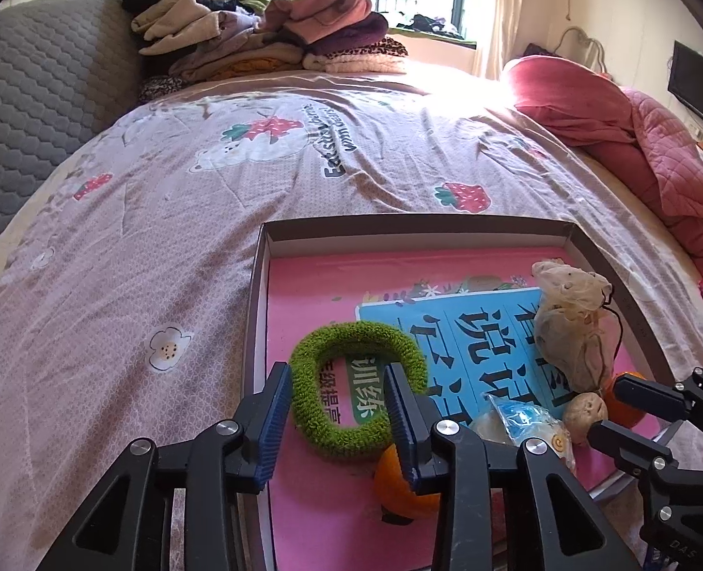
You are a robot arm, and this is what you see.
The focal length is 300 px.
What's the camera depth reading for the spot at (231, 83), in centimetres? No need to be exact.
55 centimeters
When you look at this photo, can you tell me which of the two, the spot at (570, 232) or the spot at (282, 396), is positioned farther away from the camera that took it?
the spot at (570, 232)
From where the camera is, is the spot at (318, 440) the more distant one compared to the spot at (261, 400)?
yes
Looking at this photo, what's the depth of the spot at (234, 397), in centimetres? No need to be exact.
15 centimeters
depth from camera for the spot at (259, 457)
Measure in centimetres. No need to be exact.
7 centimeters
